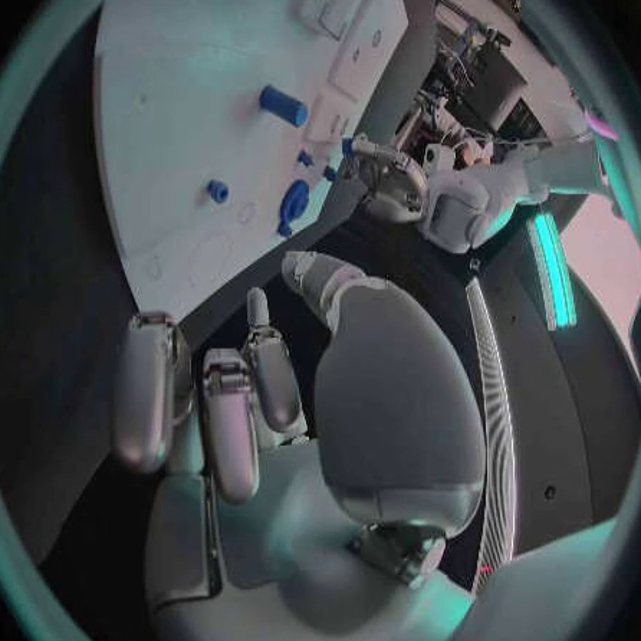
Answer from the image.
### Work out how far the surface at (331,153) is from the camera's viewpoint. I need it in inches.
Maybe 11.3 in.

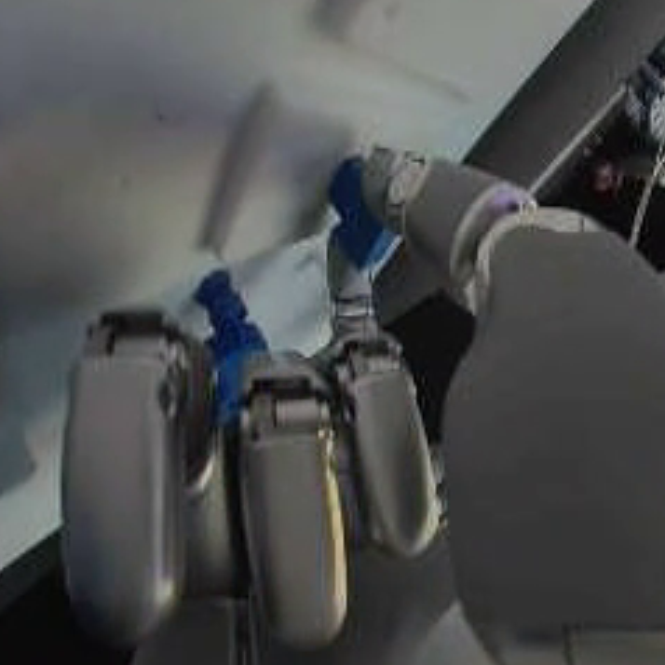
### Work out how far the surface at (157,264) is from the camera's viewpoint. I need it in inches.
Maybe 4.3 in.

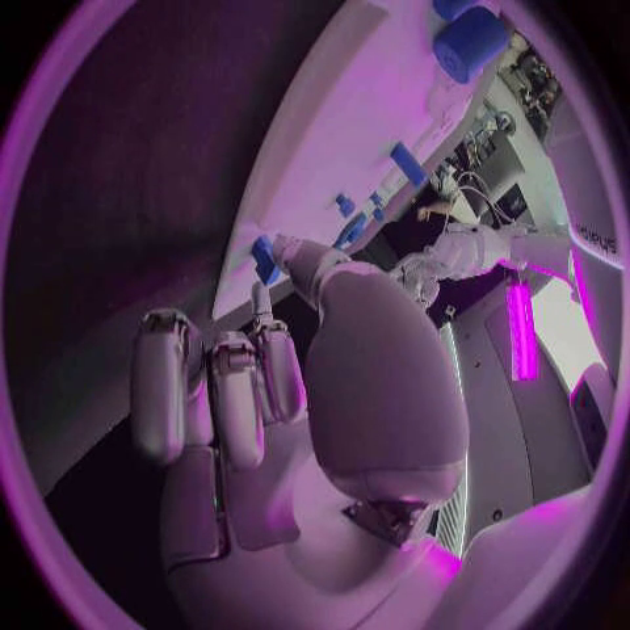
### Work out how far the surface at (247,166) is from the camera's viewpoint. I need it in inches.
Maybe 3.1 in.

